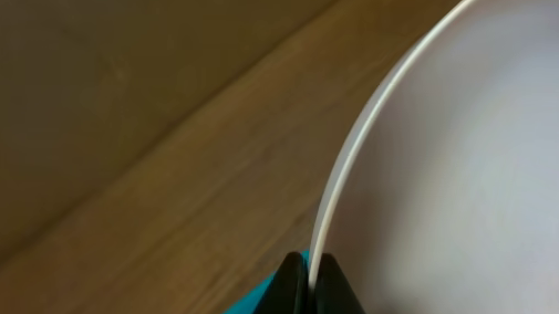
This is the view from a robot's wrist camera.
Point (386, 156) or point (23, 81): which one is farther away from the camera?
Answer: point (23, 81)
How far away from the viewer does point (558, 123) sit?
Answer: 4.0 inches
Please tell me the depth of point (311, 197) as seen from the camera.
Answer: 15.0 inches
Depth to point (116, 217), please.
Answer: 20.0 inches
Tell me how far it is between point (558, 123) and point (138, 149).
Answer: 21.3 inches
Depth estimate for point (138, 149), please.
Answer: 21.9 inches
